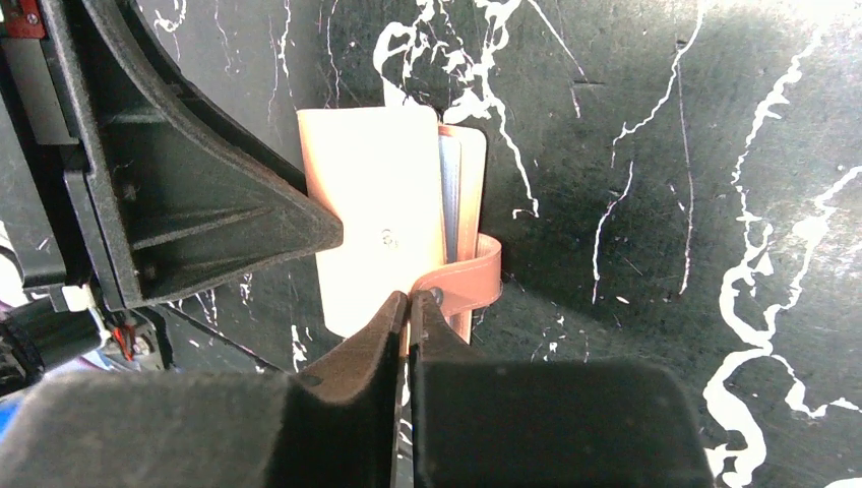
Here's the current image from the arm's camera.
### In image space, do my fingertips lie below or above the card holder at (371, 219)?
below

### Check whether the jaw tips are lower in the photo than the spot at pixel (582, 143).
yes

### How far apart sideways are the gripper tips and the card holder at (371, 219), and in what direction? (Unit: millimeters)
16 mm left

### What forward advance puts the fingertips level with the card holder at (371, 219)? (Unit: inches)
1.6 in

